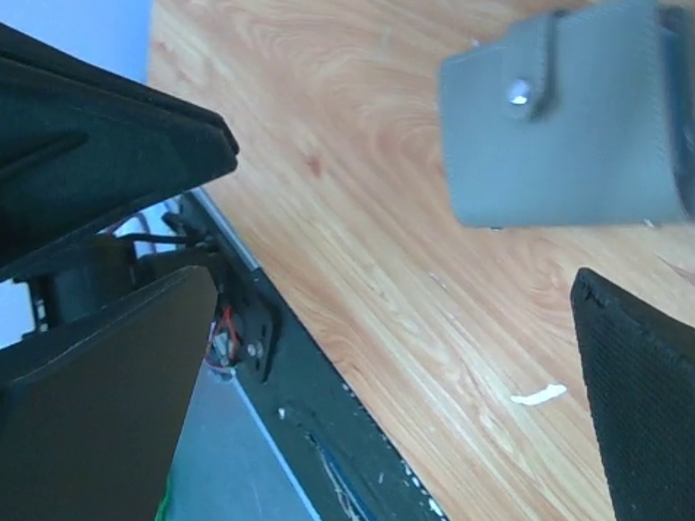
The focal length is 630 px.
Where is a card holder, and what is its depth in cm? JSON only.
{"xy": [568, 99], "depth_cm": 22.4}
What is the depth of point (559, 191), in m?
0.232
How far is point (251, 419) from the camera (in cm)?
53.7
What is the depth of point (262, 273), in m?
0.496
